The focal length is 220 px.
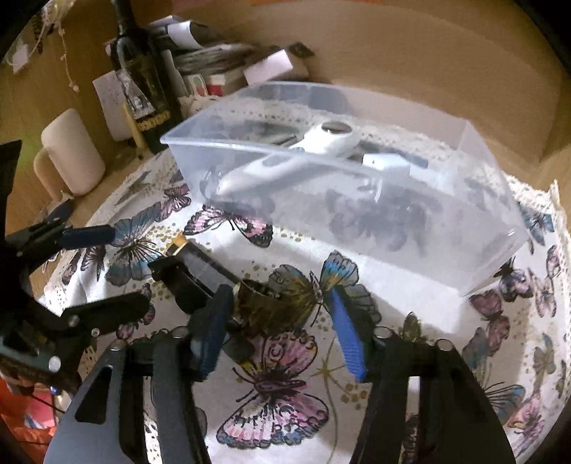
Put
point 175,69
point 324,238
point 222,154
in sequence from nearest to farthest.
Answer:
point 222,154, point 324,238, point 175,69

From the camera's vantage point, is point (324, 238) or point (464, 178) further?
point (464, 178)

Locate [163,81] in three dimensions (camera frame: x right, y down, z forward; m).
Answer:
(-0.166, -0.222, 0.224)

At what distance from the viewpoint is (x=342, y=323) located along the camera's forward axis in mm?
86

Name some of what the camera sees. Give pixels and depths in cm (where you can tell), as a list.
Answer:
- cream mug (71,157)
- white plug (387,162): 15.6 cm

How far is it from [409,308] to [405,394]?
0.320ft

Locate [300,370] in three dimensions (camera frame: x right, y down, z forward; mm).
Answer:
(12, 77, 110)

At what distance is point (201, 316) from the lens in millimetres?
86

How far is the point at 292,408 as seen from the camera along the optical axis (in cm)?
9.6

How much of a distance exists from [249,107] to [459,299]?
28.6cm

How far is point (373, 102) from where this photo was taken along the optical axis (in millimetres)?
191

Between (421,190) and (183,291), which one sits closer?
(421,190)

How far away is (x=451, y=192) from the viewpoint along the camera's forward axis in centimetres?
18.2

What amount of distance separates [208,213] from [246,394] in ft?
0.48

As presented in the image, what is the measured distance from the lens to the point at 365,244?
0.14m

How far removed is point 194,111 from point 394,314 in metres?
0.36

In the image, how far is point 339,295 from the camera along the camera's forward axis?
10.0 cm

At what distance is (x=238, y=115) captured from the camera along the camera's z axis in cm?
22.0
